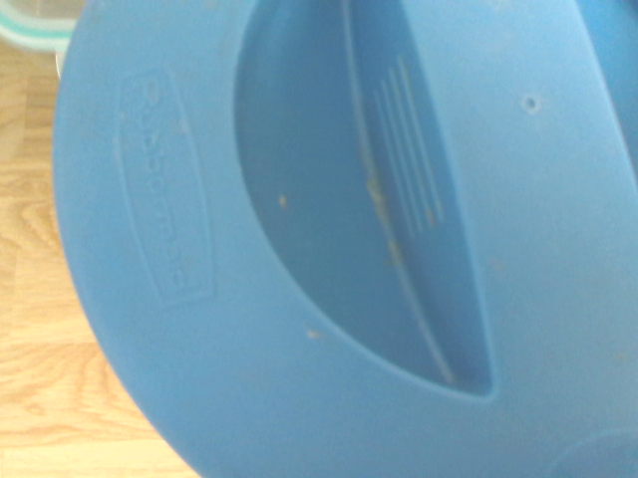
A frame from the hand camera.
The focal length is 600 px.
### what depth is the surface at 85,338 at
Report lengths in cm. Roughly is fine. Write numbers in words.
thirty-two centimetres

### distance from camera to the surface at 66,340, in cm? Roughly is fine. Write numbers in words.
thirty-two centimetres

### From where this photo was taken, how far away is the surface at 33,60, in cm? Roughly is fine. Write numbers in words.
thirty-five centimetres

